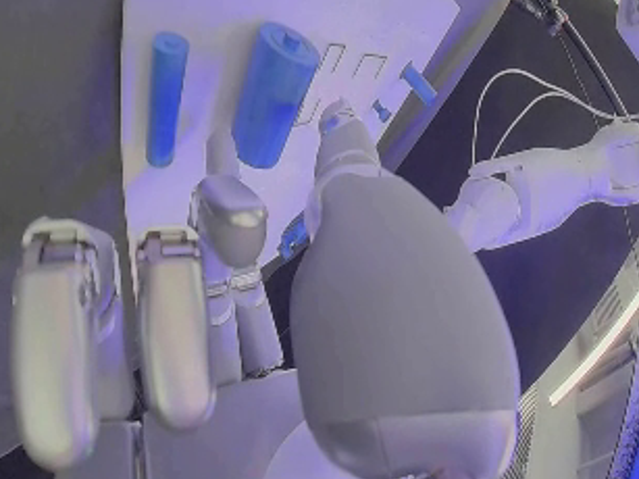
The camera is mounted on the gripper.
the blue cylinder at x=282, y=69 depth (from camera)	0.121 metres.
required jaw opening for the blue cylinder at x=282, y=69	0.030 metres.
